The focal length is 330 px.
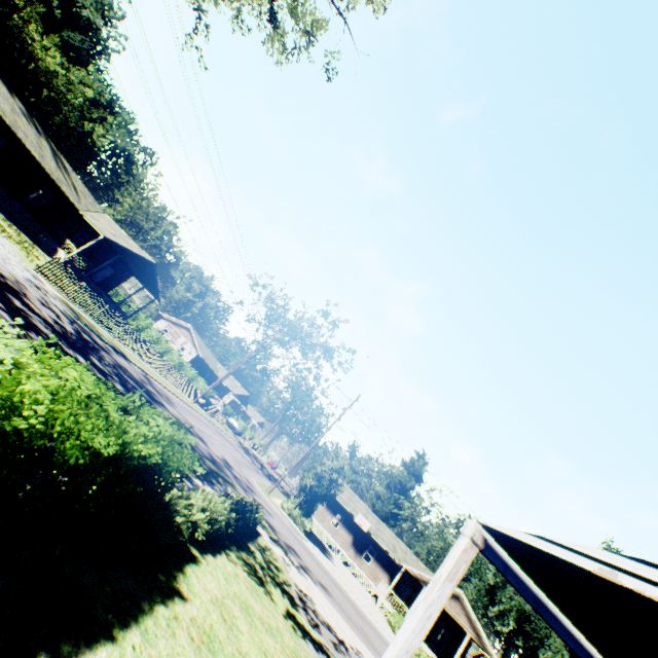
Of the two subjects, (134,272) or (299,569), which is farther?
(134,272)

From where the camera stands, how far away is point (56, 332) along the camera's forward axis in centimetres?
1191

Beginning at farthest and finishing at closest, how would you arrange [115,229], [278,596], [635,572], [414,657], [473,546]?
[115,229]
[414,657]
[278,596]
[473,546]
[635,572]

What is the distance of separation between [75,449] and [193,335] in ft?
186

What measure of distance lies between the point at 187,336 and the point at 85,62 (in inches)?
2054

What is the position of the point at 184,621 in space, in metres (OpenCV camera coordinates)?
(-2.32, 4.71, 5.29)

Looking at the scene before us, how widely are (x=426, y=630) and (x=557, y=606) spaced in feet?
8.41

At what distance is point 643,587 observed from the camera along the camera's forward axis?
3490 mm

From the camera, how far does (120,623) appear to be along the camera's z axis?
13.7 feet

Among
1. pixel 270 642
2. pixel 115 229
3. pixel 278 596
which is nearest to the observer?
pixel 270 642

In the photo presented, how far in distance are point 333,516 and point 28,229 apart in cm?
4292

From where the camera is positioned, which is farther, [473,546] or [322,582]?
[322,582]

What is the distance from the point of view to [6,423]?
233 centimetres

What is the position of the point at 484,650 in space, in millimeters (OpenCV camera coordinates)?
(14270, 29434, 30141)

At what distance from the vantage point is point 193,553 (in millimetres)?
7473

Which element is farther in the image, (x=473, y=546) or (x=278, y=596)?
(x=278, y=596)

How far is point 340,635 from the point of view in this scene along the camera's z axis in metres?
12.6

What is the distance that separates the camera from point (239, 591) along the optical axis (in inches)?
313

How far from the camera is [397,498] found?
172 feet

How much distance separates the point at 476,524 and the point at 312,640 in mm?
7436

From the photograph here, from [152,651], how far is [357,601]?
24604 mm

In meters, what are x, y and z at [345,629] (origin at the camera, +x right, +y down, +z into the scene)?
(0.71, 12.63, 13.81)

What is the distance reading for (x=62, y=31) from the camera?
58906 mm
